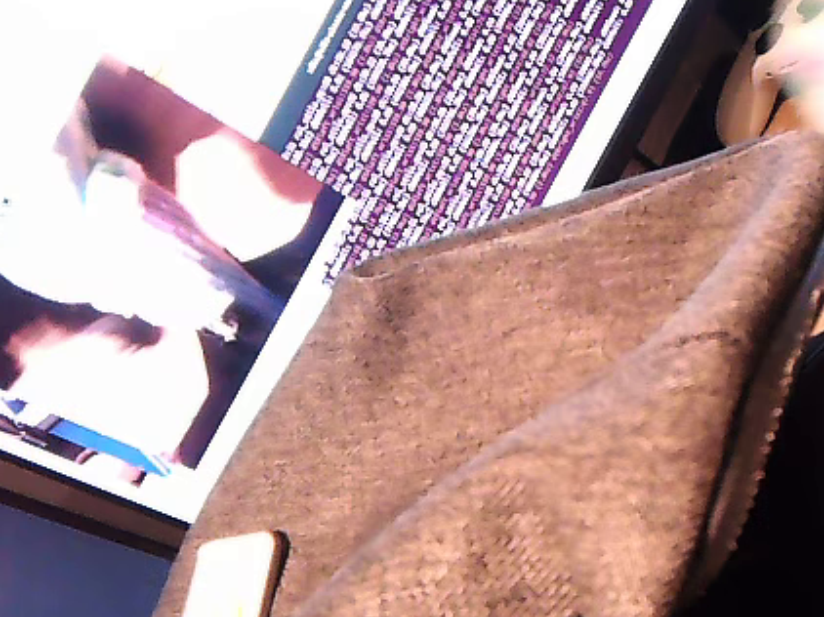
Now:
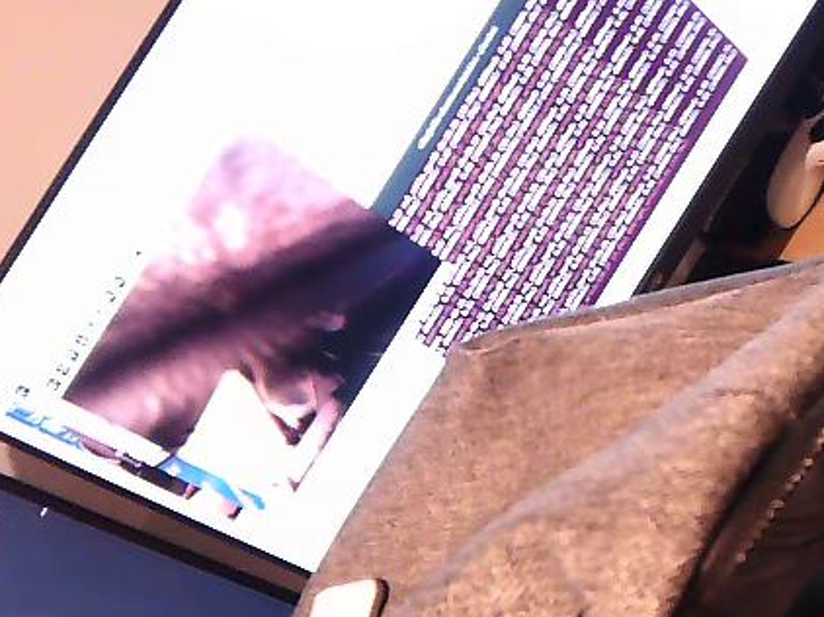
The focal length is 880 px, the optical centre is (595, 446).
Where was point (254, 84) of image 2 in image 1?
[117, 10]
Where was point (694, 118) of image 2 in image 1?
[617, 28]
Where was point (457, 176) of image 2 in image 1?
[354, 103]
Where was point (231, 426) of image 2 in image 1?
[128, 384]
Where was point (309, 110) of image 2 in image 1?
[181, 35]
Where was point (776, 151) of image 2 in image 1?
[723, 69]
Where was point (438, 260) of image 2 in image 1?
[340, 196]
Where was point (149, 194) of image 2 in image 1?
[12, 135]
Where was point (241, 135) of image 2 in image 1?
[107, 66]
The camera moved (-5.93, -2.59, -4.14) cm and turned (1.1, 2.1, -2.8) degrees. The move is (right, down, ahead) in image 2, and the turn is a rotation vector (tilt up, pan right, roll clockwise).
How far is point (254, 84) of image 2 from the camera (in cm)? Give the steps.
Same point in image 1: (117, 10)
Lens distortion: small
With the camera's turn undone = (117, 10) rotated by (-1.1, -2.1, 2.8) degrees = (101, -2)
Shift in x = 101 - 254 = -153 px
Pixels from centre = 101 - 595 = -494 px
Depth = (focal length · move right - pixels from centre · move ahead) / shift = (880 · (-5.93) - (-494) · (-4.14)) / (-153) = (-5218.4 - 2045.16) / (-153) = -7263.56 / (-153) = 47.5 cm
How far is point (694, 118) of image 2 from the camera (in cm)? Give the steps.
Same point in image 1: (617, 28)
Lens distortion: small
With the camera's turn undone = (617, 28) rotated by (-1.1, -2.1, 2.8) degrees = (604, 50)
Shift in x = 604 - 694 = -90 px
Pixels from centre = 604 - 595 = 9 px
Depth = (focal length · move right - pixels from centre · move ahead) / shift = (880 · (-5.93) - 9 · (-4.14)) / (-90) = (-5218.4 - (-37.26)) / (-90) = -5181.14 / (-90) = 57.6 cm
